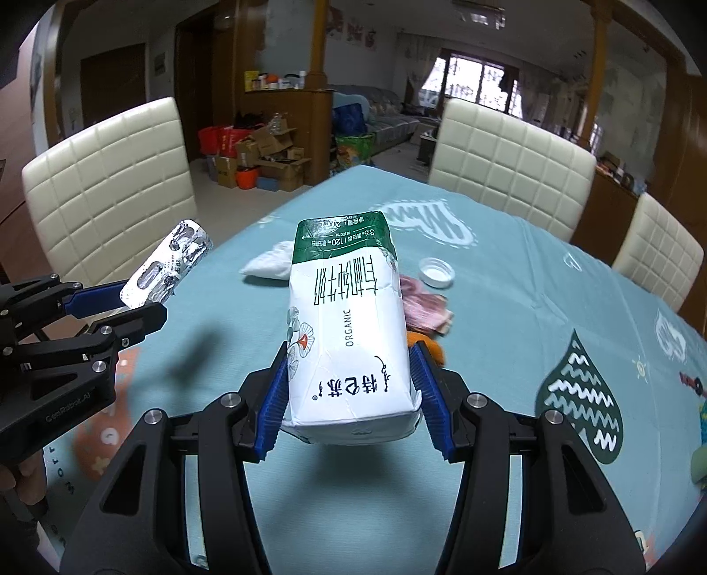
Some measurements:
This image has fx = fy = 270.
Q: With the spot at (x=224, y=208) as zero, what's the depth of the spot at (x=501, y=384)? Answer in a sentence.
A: My estimate is -1689 millimeters.
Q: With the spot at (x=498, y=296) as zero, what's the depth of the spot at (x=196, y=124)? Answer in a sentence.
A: My estimate is 2273 millimeters.
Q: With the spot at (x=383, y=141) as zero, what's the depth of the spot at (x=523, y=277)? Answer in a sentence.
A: My estimate is -2748 millimeters.
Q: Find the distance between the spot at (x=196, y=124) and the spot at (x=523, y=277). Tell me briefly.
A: Estimated: 3706 millimeters.
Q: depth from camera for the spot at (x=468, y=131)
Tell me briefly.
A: Around 509 millimeters.
